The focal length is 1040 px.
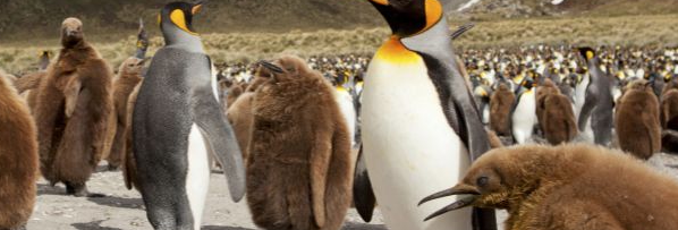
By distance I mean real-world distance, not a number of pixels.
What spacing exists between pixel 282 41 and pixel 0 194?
50.5 m

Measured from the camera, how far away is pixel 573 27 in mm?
58957

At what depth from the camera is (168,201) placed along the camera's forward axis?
586 cm

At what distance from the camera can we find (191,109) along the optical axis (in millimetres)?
5890

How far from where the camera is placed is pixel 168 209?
19.2 ft

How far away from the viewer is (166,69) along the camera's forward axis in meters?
5.96

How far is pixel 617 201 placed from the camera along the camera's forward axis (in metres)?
2.90

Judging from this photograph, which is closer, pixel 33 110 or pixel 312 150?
pixel 312 150

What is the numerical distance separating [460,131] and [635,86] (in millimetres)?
9940

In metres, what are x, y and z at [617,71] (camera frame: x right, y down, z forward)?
(6.70, -1.04, 26.27)

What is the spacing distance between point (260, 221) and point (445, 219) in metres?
2.33

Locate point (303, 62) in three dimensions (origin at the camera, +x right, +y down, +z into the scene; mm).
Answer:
(-211, -306, 6095)

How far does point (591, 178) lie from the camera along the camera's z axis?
9.89ft

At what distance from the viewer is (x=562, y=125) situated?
47.7ft

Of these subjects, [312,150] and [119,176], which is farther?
[119,176]

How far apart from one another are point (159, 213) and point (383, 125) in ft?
7.06

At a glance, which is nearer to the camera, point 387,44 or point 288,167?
point 387,44

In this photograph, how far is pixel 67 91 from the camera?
25.8 feet

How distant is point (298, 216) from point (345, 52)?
4053 cm

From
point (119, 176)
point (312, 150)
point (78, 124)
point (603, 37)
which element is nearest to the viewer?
point (312, 150)

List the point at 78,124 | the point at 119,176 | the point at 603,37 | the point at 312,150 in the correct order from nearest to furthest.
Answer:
the point at 312,150 < the point at 78,124 < the point at 119,176 < the point at 603,37

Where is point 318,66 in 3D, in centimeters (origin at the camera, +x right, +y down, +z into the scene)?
(-70, -160, 3429)

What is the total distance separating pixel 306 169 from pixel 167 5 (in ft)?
4.30
